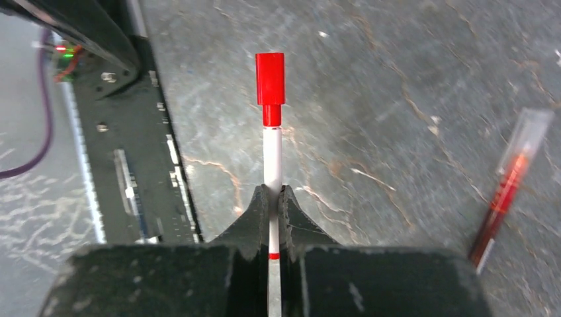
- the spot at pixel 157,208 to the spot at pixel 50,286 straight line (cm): 18.8
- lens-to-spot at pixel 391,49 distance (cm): 20.7
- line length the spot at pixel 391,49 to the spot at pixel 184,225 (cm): 23.1
